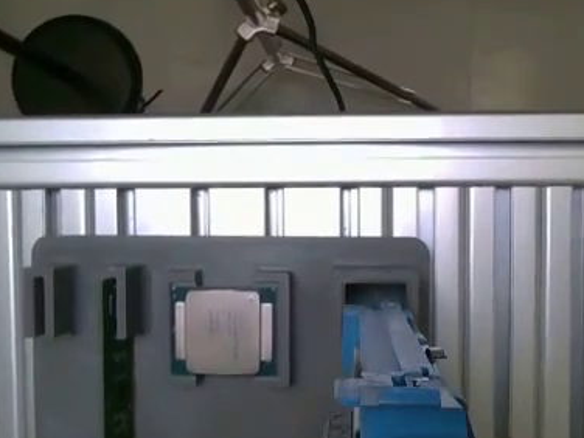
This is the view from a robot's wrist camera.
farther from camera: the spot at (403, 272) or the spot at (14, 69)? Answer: The spot at (14, 69)
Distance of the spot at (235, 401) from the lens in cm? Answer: 31.3 cm
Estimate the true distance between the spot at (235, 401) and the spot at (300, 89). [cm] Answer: 83.8 cm
